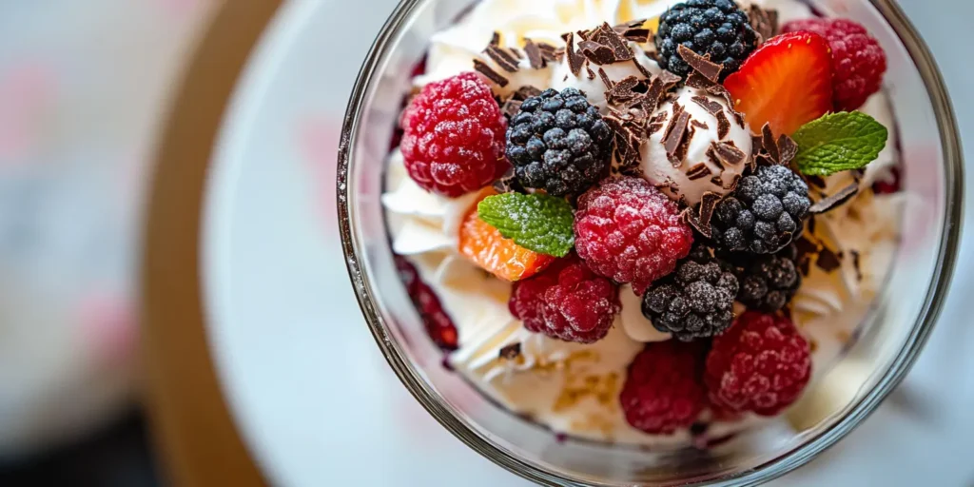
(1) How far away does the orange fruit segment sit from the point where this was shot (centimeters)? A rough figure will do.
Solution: 23
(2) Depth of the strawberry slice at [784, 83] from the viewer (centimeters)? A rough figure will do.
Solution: 23
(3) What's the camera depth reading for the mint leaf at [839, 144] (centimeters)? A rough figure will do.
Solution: 23
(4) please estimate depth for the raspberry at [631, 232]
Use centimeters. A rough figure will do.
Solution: 21
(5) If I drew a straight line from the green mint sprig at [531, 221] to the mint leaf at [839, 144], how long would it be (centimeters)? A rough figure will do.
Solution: 6
